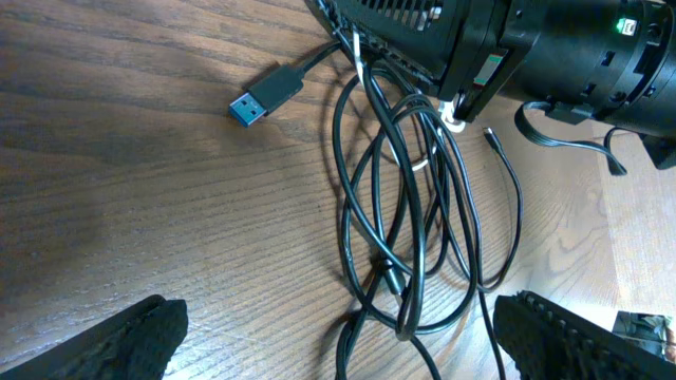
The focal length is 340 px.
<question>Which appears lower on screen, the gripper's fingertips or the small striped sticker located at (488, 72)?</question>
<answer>the gripper's fingertips</answer>
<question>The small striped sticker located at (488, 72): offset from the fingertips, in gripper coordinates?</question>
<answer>right by 69 millimetres, up by 52 millimetres, forward by 95 millimetres</answer>
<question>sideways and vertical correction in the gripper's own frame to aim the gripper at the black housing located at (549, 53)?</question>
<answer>right by 92 millimetres, up by 61 millimetres</answer>
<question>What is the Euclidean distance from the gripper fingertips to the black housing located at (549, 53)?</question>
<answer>141 millimetres</answer>
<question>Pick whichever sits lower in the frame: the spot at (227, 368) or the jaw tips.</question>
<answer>the spot at (227, 368)</answer>
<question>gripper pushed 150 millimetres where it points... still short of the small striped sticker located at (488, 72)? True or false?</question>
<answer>false</answer>
